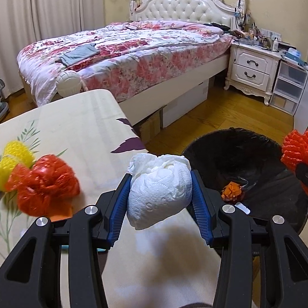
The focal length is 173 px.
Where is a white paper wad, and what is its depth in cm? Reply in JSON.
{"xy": [159, 193], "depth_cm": 9.4}
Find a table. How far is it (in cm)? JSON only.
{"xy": [80, 125], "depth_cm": 27.2}
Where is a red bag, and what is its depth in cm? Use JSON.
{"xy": [45, 189], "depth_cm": 12.9}
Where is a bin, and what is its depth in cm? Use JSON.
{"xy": [254, 154], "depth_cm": 36.1}
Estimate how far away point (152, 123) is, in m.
1.11
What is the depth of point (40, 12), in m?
1.63
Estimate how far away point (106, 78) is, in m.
0.64
